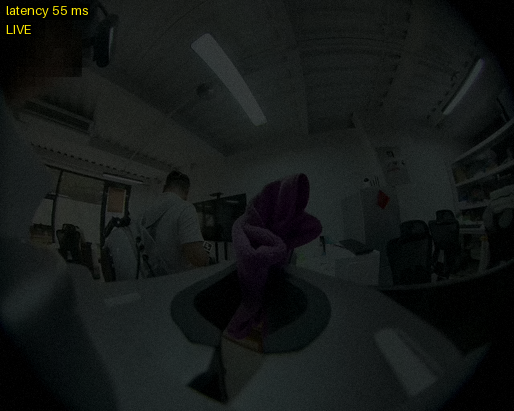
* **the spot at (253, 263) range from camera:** 0.07 m
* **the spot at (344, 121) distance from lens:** 1.54 m
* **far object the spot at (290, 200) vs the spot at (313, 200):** the spot at (313, 200)
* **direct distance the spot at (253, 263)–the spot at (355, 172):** 2.00 m
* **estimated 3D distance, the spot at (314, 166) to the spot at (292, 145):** 0.51 m
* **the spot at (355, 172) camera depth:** 1.42 m
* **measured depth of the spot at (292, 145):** 1.83 m
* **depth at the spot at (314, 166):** 1.66 m
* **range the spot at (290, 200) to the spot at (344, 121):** 2.43 m
